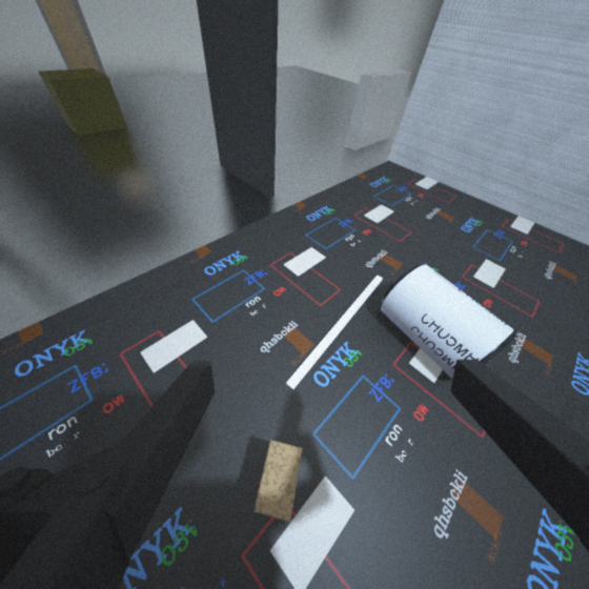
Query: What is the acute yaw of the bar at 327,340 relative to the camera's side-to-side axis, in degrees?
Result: 51°.
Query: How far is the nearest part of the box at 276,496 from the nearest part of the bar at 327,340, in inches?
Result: 2.2 in.
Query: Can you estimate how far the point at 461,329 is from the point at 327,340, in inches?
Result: 5.1 in.
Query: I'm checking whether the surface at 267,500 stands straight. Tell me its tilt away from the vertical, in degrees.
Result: 90°.
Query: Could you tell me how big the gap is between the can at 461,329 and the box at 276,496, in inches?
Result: 6.5 in.
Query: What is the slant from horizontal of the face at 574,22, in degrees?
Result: 90°.
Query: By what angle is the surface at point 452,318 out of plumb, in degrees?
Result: 57°.
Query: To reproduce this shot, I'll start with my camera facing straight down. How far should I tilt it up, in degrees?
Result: 40°.
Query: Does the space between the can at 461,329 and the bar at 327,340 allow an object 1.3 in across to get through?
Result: No.
